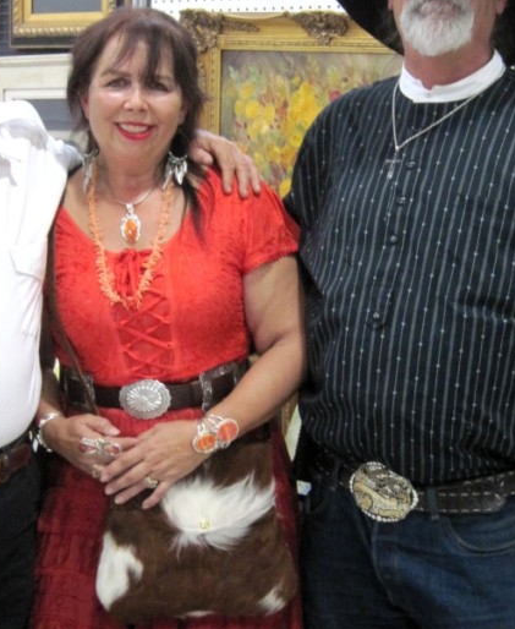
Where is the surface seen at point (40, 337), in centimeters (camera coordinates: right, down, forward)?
(-34, 4, 193)

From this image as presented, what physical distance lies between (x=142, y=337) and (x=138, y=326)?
0.02 meters

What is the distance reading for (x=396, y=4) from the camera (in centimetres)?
187

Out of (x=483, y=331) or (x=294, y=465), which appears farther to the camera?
(x=294, y=465)

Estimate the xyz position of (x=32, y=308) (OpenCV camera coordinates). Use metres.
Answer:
(-0.34, -0.01, 1.83)

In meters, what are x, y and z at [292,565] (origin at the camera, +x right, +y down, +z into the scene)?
(0.06, 0.39, 1.89)

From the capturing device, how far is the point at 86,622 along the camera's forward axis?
1866 millimetres

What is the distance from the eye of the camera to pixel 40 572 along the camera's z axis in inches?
75.0

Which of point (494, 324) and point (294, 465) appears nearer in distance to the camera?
point (494, 324)

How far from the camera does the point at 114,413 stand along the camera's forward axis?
1.85 meters

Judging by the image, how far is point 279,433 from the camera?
2.01 metres

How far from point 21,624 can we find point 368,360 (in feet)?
2.28

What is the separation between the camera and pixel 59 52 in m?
3.38

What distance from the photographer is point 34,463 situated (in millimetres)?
1920

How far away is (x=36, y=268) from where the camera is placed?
1.83 meters

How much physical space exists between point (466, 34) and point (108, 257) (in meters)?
0.60

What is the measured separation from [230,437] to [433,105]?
1.85 ft

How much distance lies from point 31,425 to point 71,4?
168 cm

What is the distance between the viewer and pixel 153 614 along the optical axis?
5.86ft

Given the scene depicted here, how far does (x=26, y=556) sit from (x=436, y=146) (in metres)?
0.87
